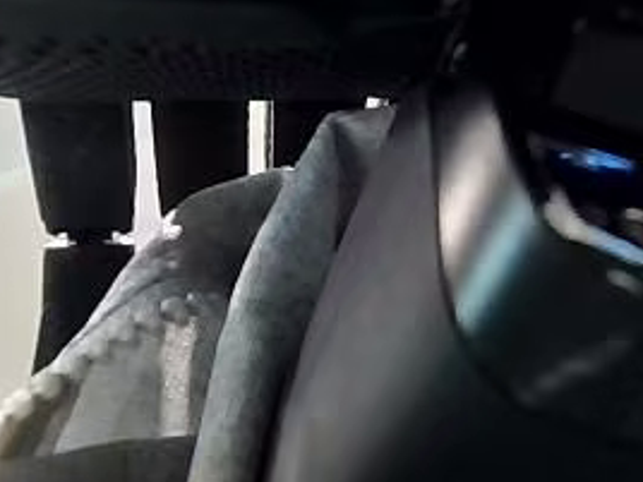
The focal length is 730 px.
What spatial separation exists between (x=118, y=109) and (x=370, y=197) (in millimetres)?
73

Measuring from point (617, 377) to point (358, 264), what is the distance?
2.5cm

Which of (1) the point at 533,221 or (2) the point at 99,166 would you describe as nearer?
(1) the point at 533,221

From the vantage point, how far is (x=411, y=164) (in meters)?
0.064

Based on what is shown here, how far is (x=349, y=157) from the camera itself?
93 millimetres

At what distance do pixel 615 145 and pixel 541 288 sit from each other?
17mm

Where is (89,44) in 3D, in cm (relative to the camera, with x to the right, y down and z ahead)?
(-2.2, -1.9, 6.8)

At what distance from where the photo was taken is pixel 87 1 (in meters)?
0.058

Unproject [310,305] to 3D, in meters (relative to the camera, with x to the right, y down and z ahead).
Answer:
(-0.001, 0.007, 0.086)

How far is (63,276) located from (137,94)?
60mm

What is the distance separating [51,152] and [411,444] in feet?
0.324

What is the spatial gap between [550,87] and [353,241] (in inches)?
0.96

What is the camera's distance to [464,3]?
61 mm

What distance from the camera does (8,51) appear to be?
0.234 feet

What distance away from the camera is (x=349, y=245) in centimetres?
7.3

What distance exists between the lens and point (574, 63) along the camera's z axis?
0.056 metres

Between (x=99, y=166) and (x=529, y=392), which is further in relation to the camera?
(x=99, y=166)

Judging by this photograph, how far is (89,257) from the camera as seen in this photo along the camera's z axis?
5.54 inches

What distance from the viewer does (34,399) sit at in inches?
3.69

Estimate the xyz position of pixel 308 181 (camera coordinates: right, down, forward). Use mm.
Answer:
(-2, -8, 92)

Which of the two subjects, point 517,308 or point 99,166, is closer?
point 517,308
